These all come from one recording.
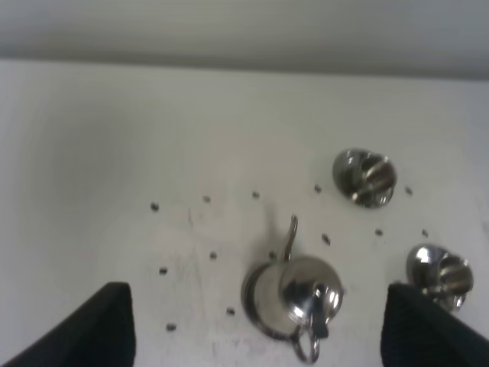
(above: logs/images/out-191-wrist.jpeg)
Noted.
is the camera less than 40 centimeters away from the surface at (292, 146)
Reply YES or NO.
NO

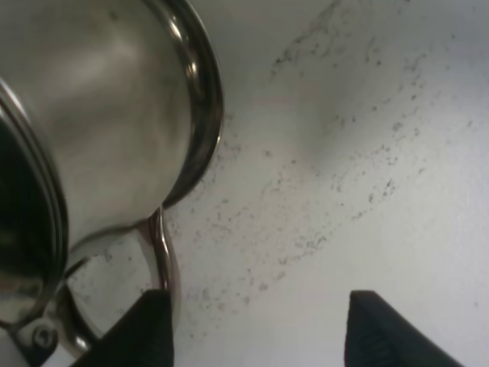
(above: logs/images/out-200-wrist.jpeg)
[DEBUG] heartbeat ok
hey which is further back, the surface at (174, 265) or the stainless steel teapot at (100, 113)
the surface at (174, 265)

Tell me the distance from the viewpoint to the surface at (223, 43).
15.7 centimeters

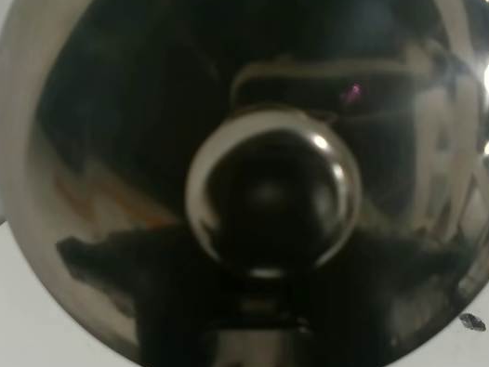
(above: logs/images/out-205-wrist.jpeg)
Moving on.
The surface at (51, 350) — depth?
44.8 centimeters

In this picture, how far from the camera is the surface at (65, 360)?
44.2 centimeters

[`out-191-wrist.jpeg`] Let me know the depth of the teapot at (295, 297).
46.7 centimeters

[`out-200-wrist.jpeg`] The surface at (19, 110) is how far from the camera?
8.0 centimeters

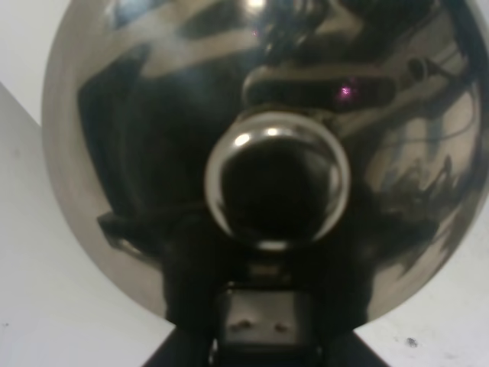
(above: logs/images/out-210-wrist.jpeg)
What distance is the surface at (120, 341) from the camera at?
43.8 centimeters

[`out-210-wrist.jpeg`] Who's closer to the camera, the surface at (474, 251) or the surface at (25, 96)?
the surface at (474, 251)

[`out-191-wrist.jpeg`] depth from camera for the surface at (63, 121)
57.2 centimeters

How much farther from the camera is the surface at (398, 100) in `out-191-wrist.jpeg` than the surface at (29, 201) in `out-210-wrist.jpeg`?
37.6 centimeters

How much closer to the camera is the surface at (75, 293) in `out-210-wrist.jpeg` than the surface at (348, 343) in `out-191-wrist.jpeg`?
15.9 centimeters

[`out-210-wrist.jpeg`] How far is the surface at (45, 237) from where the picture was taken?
40.3 centimeters

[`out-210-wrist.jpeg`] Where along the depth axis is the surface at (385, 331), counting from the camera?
33.5 centimeters

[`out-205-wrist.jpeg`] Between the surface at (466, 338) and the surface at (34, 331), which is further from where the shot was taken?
the surface at (34, 331)

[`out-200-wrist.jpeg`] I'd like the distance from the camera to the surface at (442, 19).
14.2 centimeters

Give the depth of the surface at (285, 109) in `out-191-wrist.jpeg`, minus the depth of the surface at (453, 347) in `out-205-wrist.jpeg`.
31.7 centimeters

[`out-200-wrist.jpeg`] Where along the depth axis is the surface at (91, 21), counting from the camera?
10.6 centimeters

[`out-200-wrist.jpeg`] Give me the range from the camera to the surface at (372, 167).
16.4 centimeters

